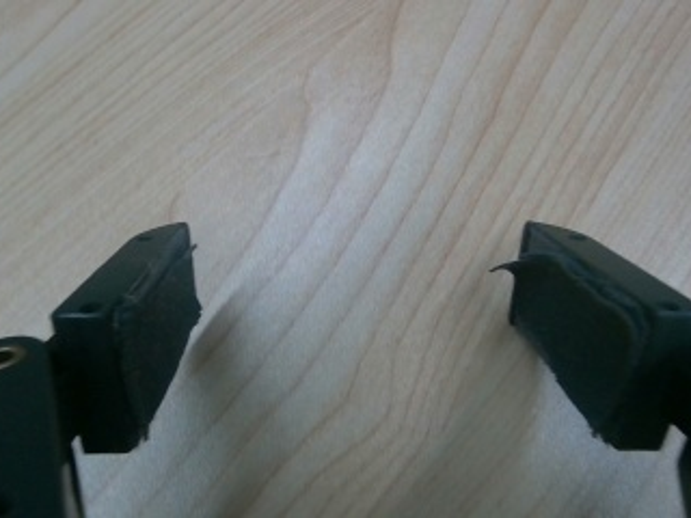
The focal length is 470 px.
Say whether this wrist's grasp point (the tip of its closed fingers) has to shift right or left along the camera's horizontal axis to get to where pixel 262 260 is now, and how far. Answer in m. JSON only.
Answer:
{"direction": "left", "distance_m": 0.024}

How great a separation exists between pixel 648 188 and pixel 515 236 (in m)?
0.037

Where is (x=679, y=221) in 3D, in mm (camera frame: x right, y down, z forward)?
(80, -9, 117)

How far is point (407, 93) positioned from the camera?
13.6cm

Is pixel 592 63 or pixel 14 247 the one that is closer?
pixel 14 247

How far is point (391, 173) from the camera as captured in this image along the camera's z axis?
12.4 centimetres

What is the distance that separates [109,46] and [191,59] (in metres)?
0.029

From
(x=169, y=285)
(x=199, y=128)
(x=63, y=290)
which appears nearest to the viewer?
(x=169, y=285)

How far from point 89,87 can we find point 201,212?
0.204ft

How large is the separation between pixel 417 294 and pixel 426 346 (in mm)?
12

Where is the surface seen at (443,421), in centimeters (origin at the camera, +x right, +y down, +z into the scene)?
(2.0, 3.3, 9.7)

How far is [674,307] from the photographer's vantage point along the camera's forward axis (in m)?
0.064

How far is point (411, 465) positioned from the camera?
9.3 cm

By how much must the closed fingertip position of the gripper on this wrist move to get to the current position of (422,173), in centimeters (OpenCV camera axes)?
(1.6, -2.4, 1.2)

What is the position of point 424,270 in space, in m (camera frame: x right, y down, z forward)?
(0.018, 0.003, 0.112)

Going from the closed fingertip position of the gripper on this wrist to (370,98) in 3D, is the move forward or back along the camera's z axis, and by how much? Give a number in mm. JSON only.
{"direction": "forward", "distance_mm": 24}

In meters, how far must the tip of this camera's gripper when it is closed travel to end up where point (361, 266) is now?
0.001

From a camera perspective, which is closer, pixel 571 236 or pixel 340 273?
pixel 571 236

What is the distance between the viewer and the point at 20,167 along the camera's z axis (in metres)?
0.127

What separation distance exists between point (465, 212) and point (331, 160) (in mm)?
37

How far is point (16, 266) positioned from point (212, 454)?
70 mm

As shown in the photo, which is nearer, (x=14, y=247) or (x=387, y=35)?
(x=14, y=247)

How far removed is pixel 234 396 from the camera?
3.91 inches

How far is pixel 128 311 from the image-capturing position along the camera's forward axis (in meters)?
0.064

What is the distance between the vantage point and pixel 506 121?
0.131m

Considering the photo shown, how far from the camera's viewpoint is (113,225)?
11.8 cm

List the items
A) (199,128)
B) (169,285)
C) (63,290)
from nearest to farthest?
(169,285), (63,290), (199,128)
